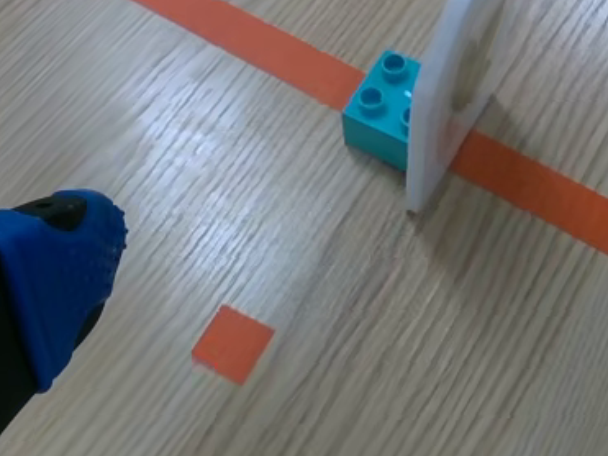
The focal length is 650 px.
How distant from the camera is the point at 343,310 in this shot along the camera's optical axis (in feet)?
0.683

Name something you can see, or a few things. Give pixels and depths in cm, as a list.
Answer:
- small teal brick (384, 105): 20.9 cm
- card (462, 64): 17.4 cm

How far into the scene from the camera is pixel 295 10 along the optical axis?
0.255 meters

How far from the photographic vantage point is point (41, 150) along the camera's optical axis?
23.8 centimetres

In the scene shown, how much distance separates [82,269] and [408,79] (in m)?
0.147

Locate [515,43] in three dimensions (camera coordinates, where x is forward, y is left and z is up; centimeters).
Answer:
(24.3, -8.2, 7.1)

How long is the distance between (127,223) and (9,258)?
14.1 cm

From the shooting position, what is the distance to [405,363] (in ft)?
0.659

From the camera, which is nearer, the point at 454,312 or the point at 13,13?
the point at 454,312

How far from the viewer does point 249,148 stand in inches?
9.14

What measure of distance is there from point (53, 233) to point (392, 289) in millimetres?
135

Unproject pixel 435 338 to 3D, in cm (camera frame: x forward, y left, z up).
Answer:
(20.3, -4.1, -3.5)

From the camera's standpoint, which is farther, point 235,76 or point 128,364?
point 235,76

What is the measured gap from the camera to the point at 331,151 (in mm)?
230

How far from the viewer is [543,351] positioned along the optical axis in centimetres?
19.9

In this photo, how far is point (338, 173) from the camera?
227 millimetres

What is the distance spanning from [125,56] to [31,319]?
182 millimetres

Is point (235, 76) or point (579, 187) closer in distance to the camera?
point (579, 187)
